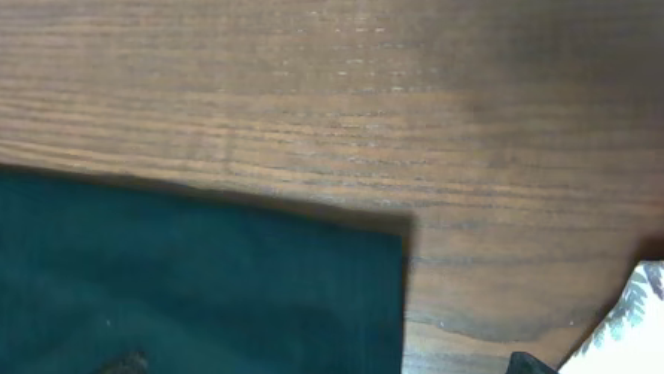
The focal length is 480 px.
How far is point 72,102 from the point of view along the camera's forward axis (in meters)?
0.292

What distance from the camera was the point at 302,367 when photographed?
25.2 cm

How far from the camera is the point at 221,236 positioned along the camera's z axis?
0.874 ft

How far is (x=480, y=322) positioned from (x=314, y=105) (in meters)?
0.139

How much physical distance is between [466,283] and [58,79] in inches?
10.45

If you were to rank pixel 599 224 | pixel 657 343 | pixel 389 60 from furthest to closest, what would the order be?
pixel 389 60, pixel 599 224, pixel 657 343

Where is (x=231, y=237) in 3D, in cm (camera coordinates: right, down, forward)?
(-5.5, 2.8, 26.5)

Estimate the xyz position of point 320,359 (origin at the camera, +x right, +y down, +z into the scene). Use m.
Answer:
(-0.006, 0.091, 0.250)

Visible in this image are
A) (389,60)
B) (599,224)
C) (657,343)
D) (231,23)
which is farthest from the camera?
(231,23)

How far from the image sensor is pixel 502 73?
239 mm

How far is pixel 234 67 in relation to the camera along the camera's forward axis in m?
0.270

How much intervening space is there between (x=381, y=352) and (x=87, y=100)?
22.5 cm

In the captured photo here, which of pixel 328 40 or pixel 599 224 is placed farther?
pixel 328 40

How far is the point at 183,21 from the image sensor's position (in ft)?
0.913

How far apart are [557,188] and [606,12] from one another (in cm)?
8.5

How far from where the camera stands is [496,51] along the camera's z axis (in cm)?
24.0

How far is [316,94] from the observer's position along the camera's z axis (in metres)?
0.259

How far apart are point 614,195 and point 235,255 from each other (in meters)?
0.191

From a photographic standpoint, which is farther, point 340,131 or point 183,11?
point 183,11

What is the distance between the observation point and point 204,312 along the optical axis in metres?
0.266

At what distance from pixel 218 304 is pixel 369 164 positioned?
114 mm

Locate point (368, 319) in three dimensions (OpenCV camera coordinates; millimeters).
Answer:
(19, 68, 246)

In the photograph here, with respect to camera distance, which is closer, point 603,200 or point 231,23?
point 603,200
